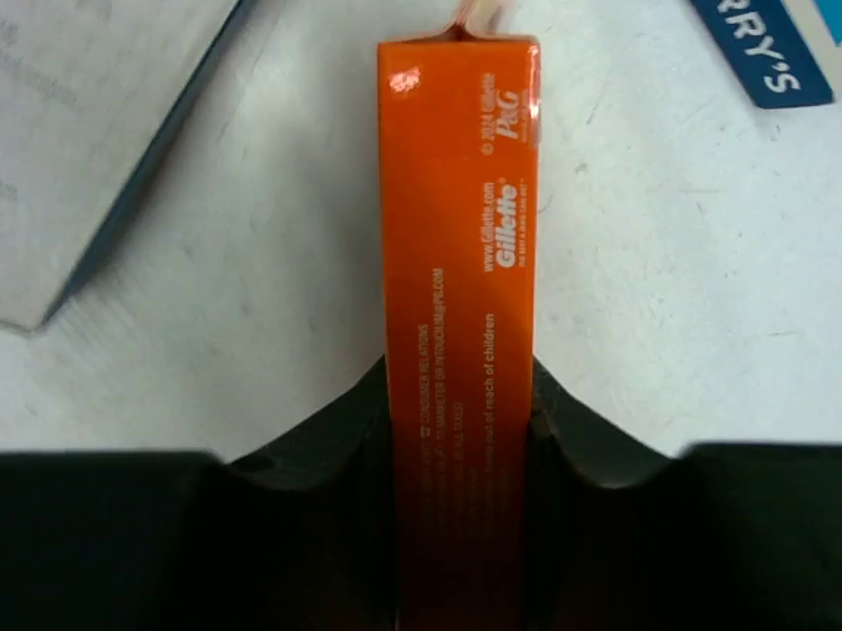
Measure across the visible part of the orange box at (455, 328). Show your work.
Actual size ≈ 2.4 cm
Edges: (387, 328), (533, 328)
Apparent size = 533 - 387 = 146 px
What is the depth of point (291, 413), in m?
0.184
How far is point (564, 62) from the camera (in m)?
0.198
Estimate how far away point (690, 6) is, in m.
0.213
